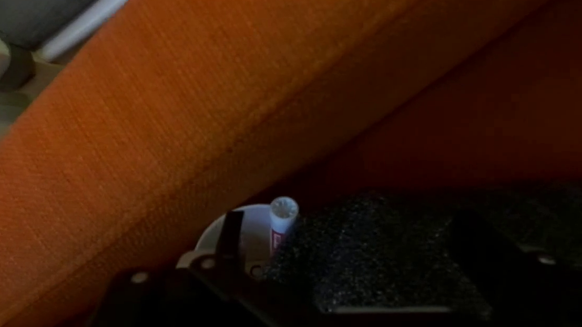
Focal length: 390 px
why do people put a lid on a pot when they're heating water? the lid keeps the heat in so the water boils faster.
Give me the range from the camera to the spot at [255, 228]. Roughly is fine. 11 inches.
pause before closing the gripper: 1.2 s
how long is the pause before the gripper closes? 1.2 s
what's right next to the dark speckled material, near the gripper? a small white cylinder with a ridged top is next to the dark speckled material.
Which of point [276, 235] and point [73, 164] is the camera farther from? Point [276, 235].
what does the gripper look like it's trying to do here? it seems to be reaching in to pick up a small white cylinder, though it's hard to be certain.
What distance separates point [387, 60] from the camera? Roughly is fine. 7 inches.
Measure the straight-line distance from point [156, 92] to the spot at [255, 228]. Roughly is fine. 5 inches.
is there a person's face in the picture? no, there isn't
